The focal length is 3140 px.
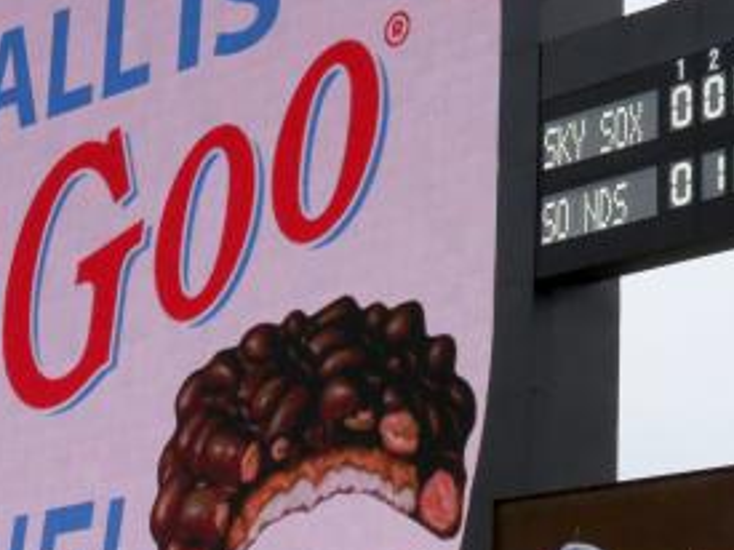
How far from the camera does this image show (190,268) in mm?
24955

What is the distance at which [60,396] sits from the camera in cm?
2633

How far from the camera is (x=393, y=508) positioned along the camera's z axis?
22295mm

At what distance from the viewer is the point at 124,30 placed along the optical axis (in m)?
26.7

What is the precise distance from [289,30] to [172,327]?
2.58 metres

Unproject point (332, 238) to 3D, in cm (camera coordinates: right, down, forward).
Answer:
(-26, -27, 2349)

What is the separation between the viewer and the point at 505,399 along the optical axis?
21571mm

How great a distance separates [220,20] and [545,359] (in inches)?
208

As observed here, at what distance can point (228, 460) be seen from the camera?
943 inches

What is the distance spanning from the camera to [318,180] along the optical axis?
935 inches

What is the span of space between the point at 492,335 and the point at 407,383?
971 mm

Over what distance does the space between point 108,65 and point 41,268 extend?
6.06 ft

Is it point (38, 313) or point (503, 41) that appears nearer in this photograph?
point (503, 41)

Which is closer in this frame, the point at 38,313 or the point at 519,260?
the point at 519,260

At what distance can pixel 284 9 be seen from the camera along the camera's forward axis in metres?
24.6

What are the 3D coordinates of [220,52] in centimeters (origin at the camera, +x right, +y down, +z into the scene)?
(-118, -179, 2522)

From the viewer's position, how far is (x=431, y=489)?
22.0 m

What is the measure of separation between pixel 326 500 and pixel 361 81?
10.3 feet

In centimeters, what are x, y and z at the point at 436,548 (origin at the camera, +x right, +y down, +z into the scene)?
(48, 190, 2190)

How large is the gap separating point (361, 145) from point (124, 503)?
392 centimetres
